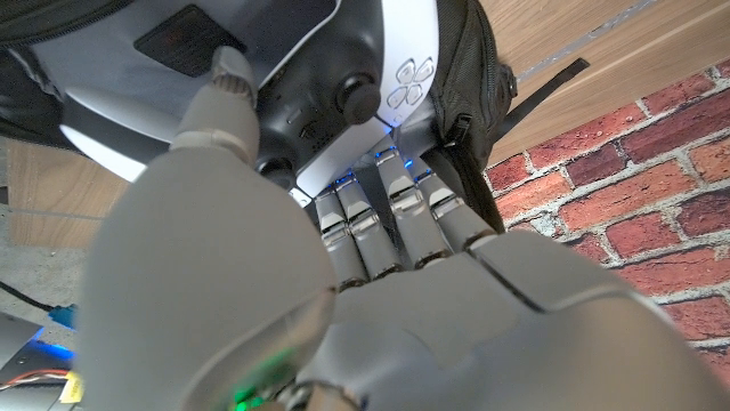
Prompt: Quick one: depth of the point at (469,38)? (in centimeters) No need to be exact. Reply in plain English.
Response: Seen from the camera, the point at (469,38) lies at a depth of 18 cm.

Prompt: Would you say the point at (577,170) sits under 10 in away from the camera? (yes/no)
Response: no

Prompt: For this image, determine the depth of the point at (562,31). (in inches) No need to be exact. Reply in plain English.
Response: The estimated depth of the point at (562,31) from the camera is 13 in.

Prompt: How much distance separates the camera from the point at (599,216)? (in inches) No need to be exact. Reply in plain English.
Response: From the lens, the point at (599,216) is about 20 in away.

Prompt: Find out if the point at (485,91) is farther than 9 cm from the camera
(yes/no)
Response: yes

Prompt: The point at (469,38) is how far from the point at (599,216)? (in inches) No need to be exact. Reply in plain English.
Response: Taking depth into account, the point at (599,216) and the point at (469,38) are 21 in apart.

